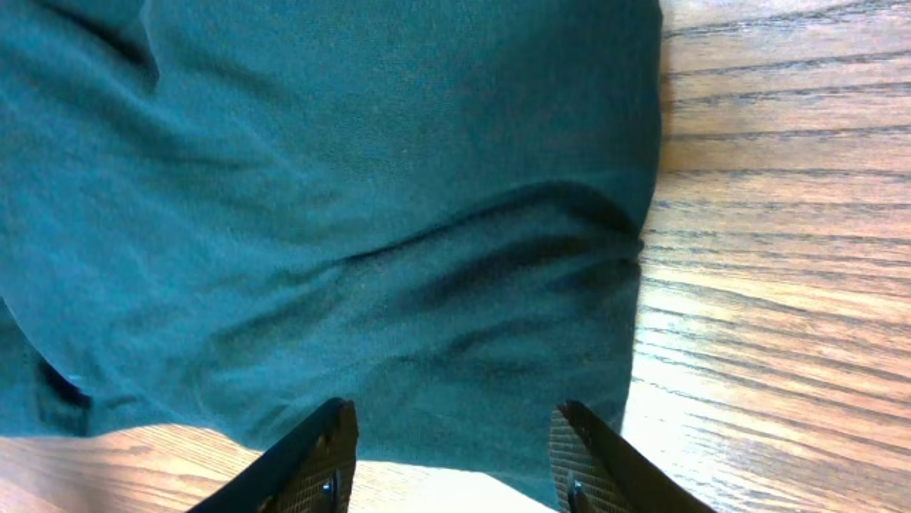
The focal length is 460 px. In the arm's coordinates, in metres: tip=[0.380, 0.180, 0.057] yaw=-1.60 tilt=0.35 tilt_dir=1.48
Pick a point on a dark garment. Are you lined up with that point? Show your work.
Dark garment: at (328, 183)
Where the gripper would land: (509, 309)
Offset right in the image ≈ -0.059 m
Offset up in the image ≈ 0.033 m
Image right, in the arm's axes = (cos(yaw), sin(yaw)) = (cos(-1.60), sin(-1.60)) = (-0.029, -1.000)
Image up, in the arm's axes = (-sin(yaw), cos(yaw)) = (1.000, -0.029)
Move = offset right * image right + offset up * image up = -0.059 * (-0.029, -1.000) + 0.033 * (1.000, -0.029) = (0.035, 0.058) m
Goal = tip + move = (0.380, 0.180) + (0.035, 0.058) = (0.415, 0.238) m
Length of the move = sqrt(0.035^2 + 0.058^2) = 0.068 m
Lined up (within 0.02 m)? 0.068 >= 0.02, so no
